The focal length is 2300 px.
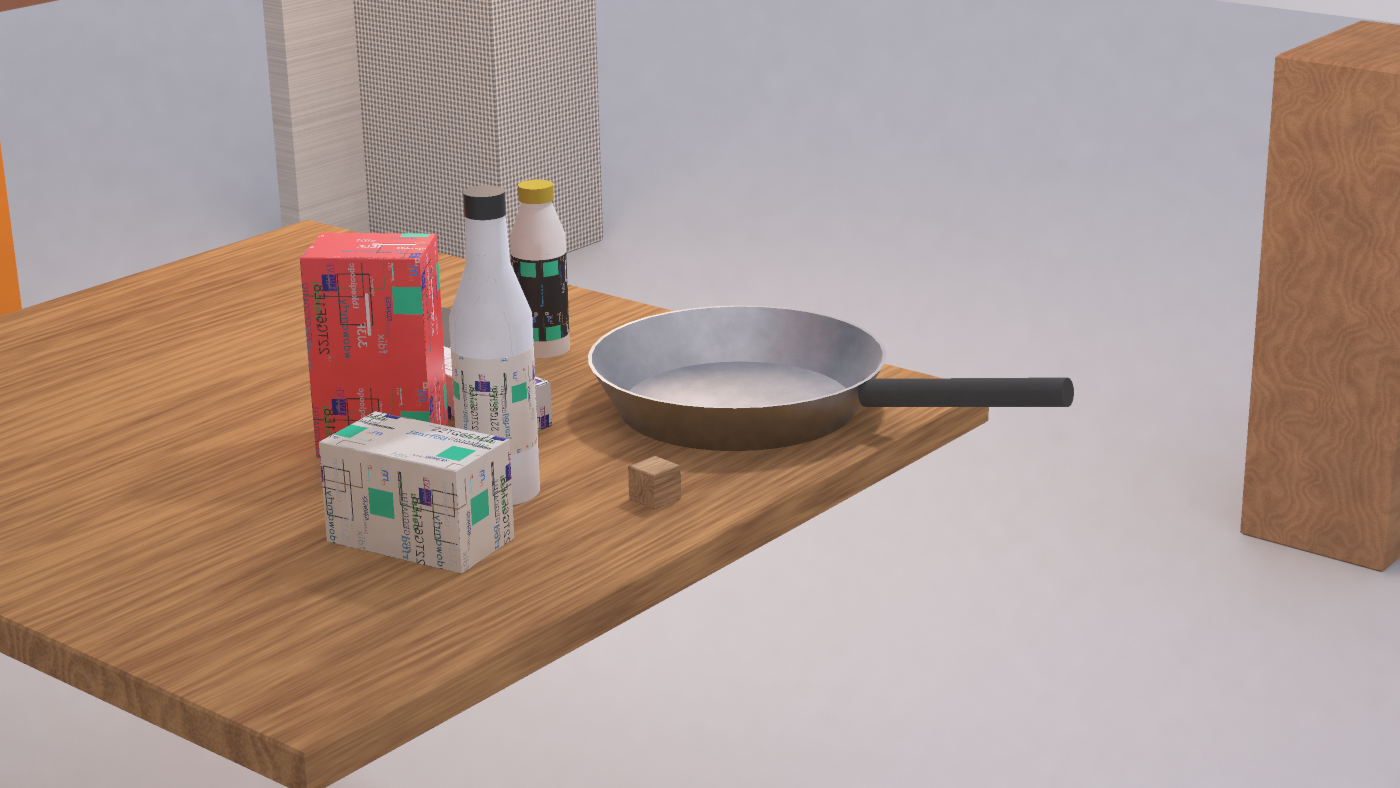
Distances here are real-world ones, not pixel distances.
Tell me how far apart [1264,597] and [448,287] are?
4.079 ft

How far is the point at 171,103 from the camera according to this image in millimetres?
5423

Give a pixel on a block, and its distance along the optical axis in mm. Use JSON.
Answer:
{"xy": [654, 482], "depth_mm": 1667}

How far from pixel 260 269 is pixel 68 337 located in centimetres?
23.4

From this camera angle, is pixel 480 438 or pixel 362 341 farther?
pixel 362 341

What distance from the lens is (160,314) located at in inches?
82.84

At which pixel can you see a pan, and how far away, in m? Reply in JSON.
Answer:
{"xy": [771, 373], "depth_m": 1.922}

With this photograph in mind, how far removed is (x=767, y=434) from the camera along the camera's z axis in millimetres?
1765

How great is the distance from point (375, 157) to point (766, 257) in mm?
750

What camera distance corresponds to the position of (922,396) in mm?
1756

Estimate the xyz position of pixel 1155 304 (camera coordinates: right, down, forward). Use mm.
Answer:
(782, -154, 3947)

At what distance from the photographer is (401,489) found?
1.58 m

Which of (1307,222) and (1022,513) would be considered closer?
(1307,222)

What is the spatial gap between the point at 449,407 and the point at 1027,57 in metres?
4.10

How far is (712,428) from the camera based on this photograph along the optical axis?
1.76 metres

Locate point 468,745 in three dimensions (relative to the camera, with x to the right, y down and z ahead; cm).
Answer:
(-25.9, 39.4, 257.5)

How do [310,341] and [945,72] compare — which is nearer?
[310,341]

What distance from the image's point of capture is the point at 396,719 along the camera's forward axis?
4.621 feet

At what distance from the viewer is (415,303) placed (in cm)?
172.3
